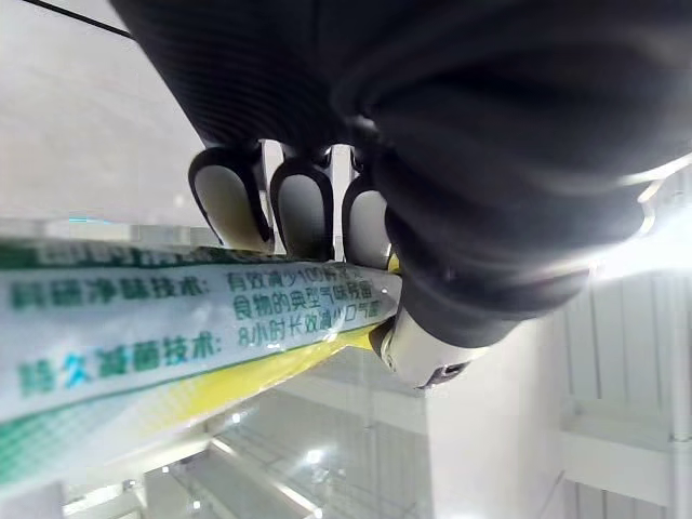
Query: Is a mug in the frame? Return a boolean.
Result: False
Query: Given the tube near (162,330) and point (291,132), return the one farther from the camera. Tell me briefly.
Result: Point (291,132), by depth.
